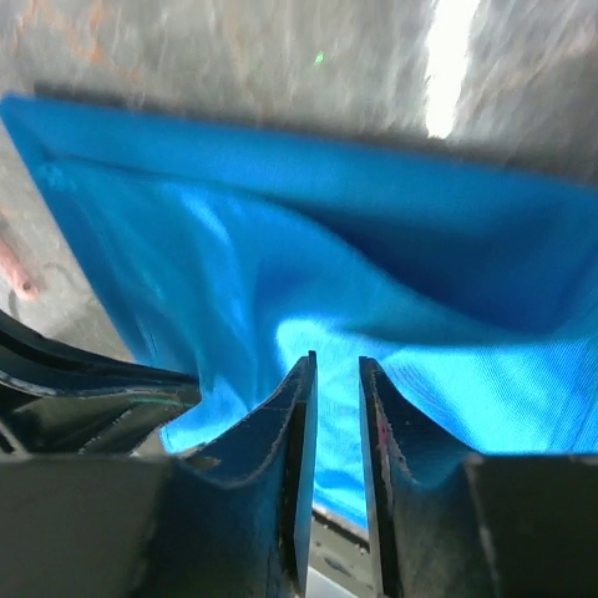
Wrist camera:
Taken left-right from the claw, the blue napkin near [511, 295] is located 5 cm right.
